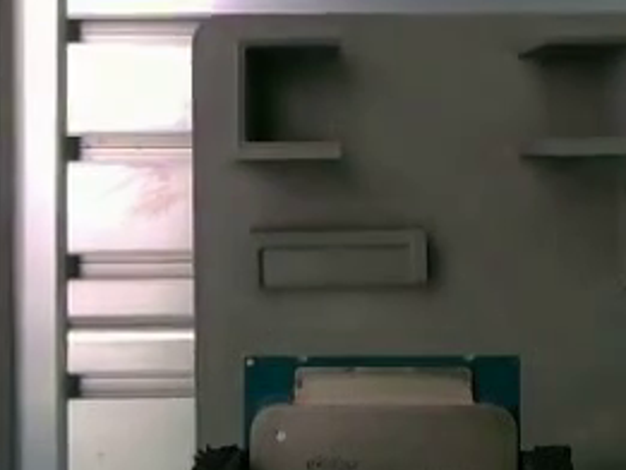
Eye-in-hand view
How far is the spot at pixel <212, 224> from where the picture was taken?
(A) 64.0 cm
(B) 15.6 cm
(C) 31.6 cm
C
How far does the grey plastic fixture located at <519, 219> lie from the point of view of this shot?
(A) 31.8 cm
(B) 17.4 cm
A
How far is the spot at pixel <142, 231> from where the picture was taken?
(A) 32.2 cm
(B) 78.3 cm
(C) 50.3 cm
A
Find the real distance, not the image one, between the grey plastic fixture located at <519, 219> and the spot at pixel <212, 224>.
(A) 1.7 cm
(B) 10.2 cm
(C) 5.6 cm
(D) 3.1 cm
B
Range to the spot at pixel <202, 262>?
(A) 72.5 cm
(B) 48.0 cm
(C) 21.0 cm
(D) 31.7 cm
D
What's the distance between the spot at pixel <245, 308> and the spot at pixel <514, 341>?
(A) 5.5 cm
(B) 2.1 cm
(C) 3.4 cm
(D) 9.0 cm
D
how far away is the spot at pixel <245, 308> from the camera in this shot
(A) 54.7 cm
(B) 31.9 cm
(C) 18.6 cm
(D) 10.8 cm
B
